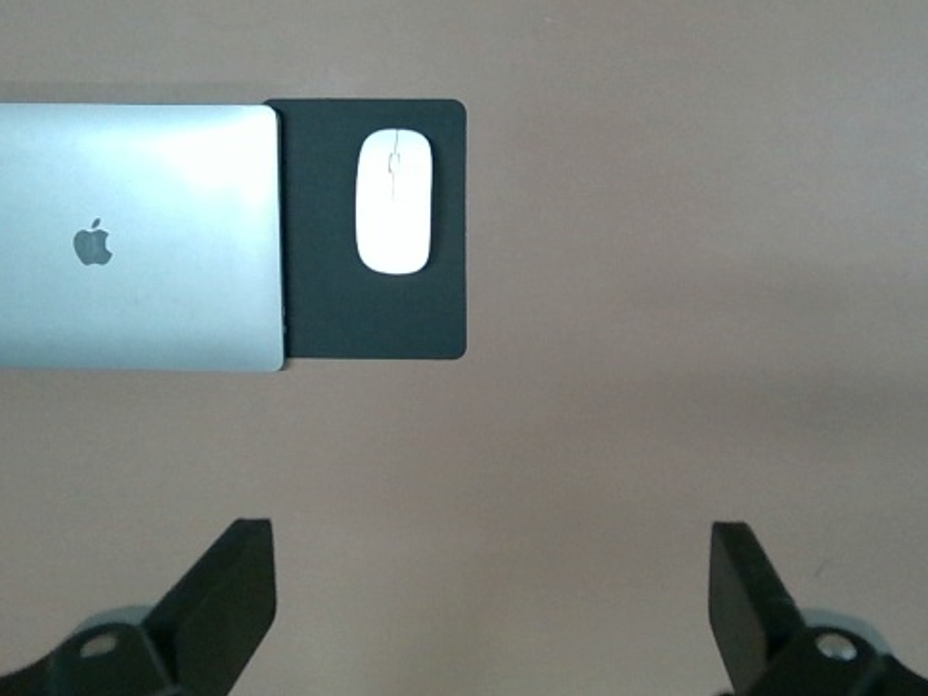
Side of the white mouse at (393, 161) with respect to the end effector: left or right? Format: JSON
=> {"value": "left"}
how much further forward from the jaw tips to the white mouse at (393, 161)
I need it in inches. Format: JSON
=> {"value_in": 17}
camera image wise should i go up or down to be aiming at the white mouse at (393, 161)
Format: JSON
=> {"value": "up"}
